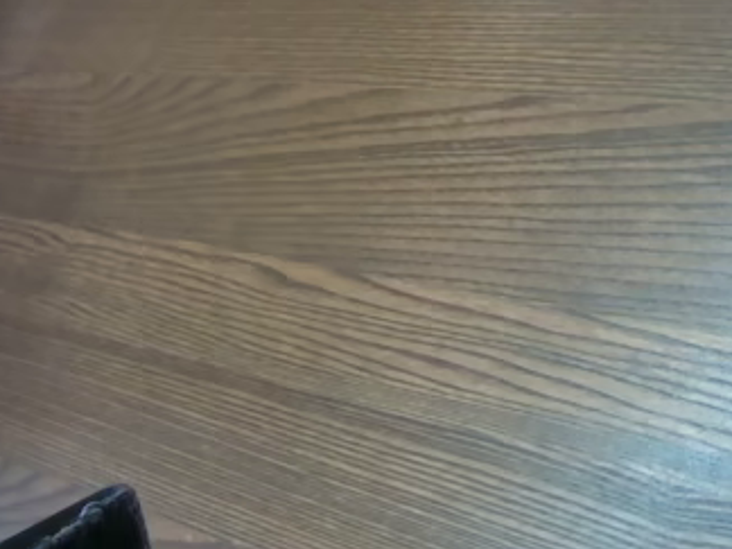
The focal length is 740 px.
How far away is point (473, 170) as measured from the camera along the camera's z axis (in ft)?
1.371

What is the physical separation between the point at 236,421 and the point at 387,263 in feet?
0.423

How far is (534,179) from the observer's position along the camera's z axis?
39.7cm

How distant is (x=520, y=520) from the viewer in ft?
1.151

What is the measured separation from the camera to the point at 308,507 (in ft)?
1.351

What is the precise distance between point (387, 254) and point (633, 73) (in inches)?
6.81

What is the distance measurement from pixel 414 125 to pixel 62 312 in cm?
28.2

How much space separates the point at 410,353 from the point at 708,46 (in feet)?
0.765

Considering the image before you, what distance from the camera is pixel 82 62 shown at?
0.624m

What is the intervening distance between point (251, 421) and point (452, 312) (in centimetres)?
13.7

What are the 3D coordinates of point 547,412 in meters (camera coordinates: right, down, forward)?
(0.091, 0.069, 0.359)

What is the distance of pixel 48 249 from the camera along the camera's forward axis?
57.7 centimetres

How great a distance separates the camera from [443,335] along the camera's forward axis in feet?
1.309

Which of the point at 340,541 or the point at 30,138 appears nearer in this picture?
the point at 340,541

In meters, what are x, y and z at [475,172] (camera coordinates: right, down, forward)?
(0.064, -0.059, 0.417)

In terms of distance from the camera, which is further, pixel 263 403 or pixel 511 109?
pixel 263 403

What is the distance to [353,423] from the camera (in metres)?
0.412

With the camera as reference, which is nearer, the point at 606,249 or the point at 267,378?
the point at 606,249

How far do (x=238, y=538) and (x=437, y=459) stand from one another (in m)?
0.127

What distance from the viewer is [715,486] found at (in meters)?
0.310

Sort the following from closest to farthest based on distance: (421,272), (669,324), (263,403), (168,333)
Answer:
(669,324) < (421,272) < (263,403) < (168,333)

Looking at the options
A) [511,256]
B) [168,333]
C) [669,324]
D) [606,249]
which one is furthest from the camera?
[168,333]

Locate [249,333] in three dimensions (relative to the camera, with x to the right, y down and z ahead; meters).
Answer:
(-0.068, 0.035, 0.465)
